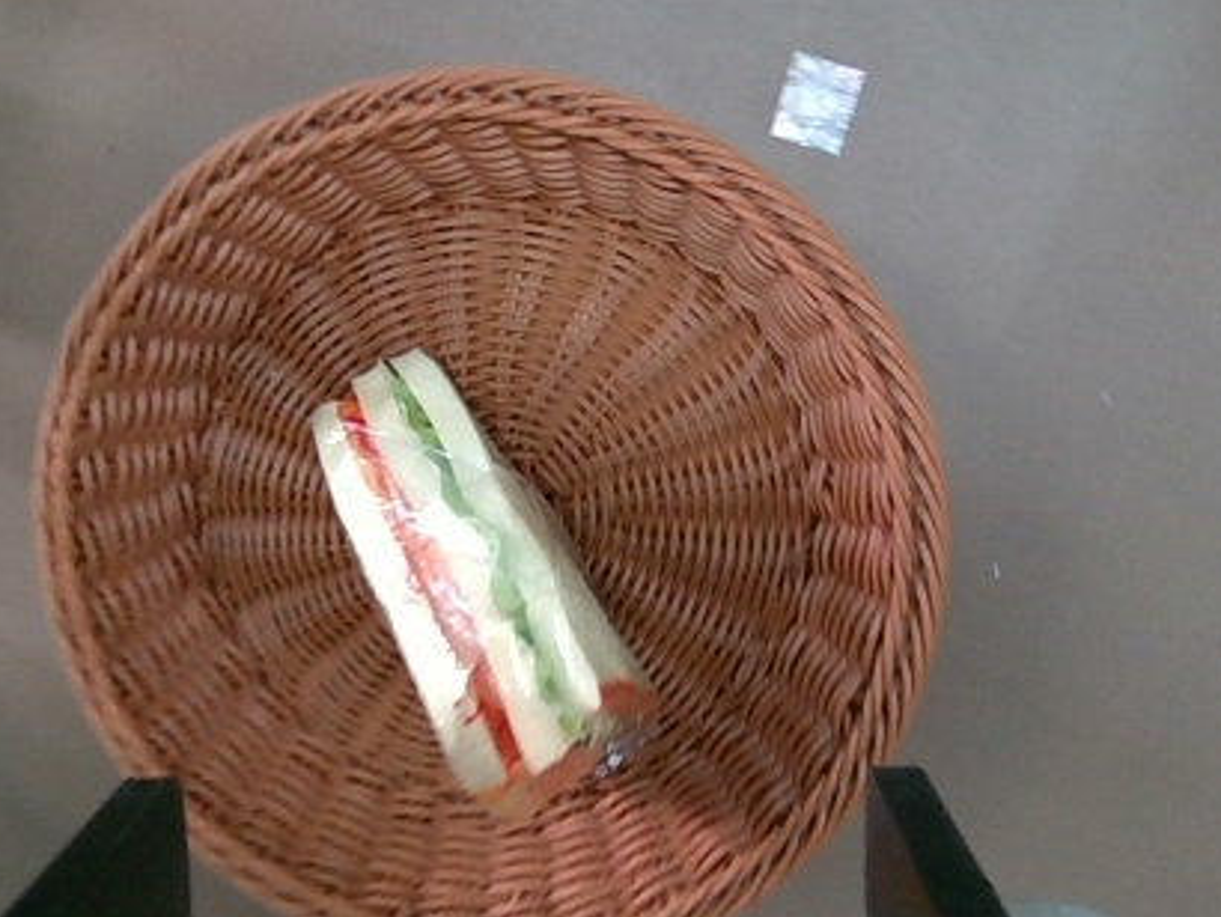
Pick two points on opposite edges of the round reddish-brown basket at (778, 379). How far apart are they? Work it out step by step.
Physical span: about 29.5 cm
Edge pixels: (189, 171), (797, 865)
Span in pixels = sqrt((797 - 189)^2 + (865 - 171)^2) = 923 px
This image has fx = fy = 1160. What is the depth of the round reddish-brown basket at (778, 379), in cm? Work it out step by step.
Distance from the camera = focal length * physical span / span in pixels = 1160 * 29.5 / 923 = 37.1 cm
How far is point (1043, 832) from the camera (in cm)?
42.1
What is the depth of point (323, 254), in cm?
40.8
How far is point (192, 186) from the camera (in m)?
0.365
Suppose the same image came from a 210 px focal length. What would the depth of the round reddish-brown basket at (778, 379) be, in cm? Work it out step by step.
Distance from the camera = focal length * physical span / span in pixels = 210 * 29.5 / 923 = 6.7 cm
